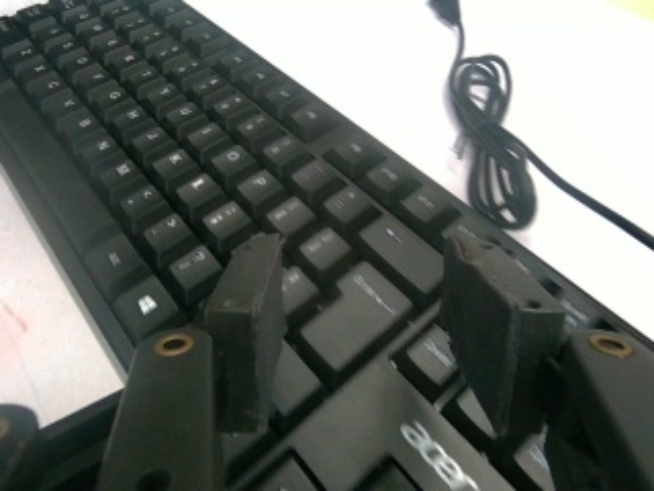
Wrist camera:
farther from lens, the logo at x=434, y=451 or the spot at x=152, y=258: The spot at x=152, y=258.
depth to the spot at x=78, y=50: 227 millimetres.
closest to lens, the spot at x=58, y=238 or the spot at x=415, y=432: The spot at x=415, y=432.
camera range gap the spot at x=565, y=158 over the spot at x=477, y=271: 126 millimetres.
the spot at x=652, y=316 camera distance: 161 millimetres.
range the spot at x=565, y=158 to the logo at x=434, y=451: 157 millimetres.
